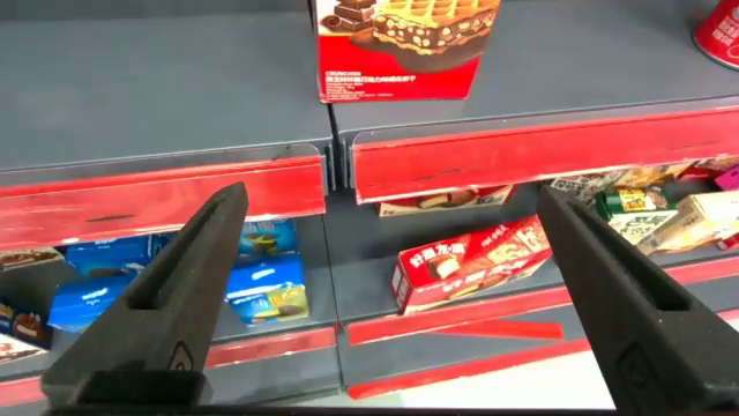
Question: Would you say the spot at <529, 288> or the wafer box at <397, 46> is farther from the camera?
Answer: spot at <529, 288>

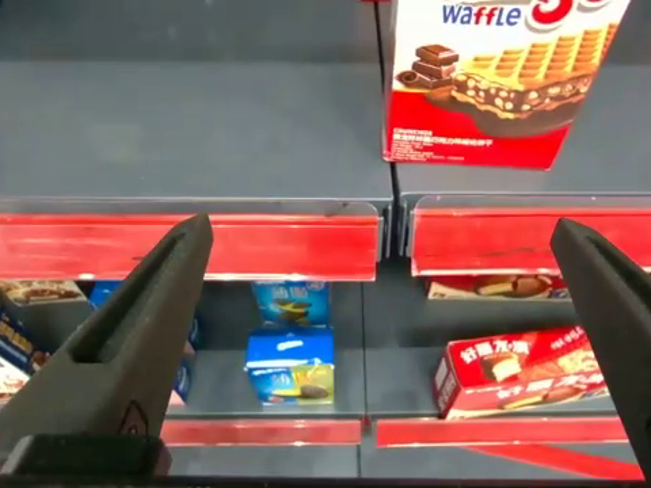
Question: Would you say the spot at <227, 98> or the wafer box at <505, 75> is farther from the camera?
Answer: spot at <227, 98>

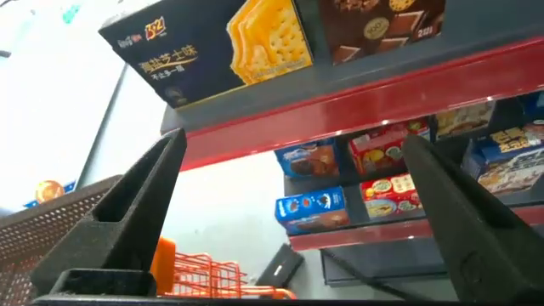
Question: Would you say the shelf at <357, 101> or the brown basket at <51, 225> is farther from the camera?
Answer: brown basket

